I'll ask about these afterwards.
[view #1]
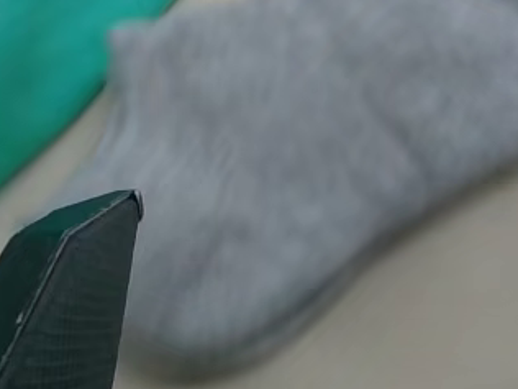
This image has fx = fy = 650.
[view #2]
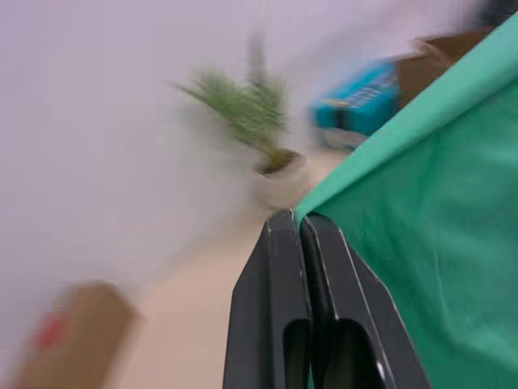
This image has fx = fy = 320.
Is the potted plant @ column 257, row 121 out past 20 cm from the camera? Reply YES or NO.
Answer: YES.
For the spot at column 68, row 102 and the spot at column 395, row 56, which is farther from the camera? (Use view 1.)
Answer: The spot at column 68, row 102.
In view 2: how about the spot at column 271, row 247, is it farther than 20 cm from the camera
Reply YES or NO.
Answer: NO.
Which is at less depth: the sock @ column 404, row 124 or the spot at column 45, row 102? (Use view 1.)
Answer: The sock @ column 404, row 124.
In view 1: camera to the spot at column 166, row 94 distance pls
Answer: 18 cm.
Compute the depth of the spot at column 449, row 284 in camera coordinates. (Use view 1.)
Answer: 14 cm.
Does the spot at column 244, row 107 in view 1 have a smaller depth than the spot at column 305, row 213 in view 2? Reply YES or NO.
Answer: NO.
